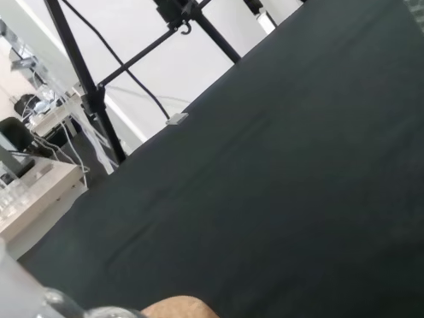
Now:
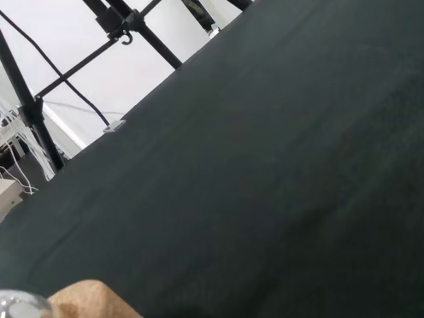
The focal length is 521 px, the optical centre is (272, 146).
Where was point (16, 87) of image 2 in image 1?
[79, 75]
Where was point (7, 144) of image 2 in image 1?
[60, 124]
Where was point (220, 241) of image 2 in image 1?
[307, 259]
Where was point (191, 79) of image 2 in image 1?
[251, 77]
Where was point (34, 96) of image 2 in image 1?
[97, 84]
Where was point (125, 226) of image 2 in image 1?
[200, 229]
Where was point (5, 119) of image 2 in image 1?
[59, 99]
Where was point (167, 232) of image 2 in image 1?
[247, 242]
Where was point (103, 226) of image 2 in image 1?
[177, 226]
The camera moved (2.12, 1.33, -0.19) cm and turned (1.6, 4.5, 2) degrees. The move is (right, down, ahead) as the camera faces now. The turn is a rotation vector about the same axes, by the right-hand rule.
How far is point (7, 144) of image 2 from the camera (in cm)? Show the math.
Same point in image 1: (60, 124)
Lens distortion: small
Corrected for the turn = (60, 124) rotated by (-1.6, -4.5, -2) degrees = (10, 146)
Parallax in x = 10 - 7 = 3 px, too small to triangulate
Estimated depth ≈ 321.3 cm
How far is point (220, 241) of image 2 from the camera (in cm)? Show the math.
Same point in image 1: (307, 259)
Lens distortion: small
Corrected for the turn = (307, 259) rotated by (-1.6, -4.5, -2) degrees = (270, 273)
Parallax in x = 270 - 220 = 50 px
Pixels from centre = 270 - 272 = -2 px
Depth = (focal length × move right - pixels from centre × move ahead) / parallax = (521 × 2.12 - (-2) × (-0.19)) / 50 = (1104.52 - 0.38) / 50 = 1104.14 / 50 = 22.1 cm
